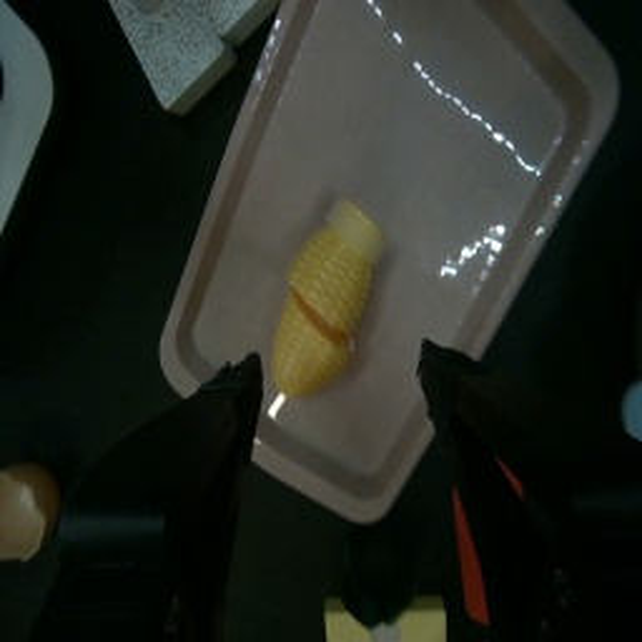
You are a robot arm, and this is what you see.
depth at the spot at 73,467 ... 11.1 inches
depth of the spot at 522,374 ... 10.1 inches
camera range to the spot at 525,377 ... 10.1 inches
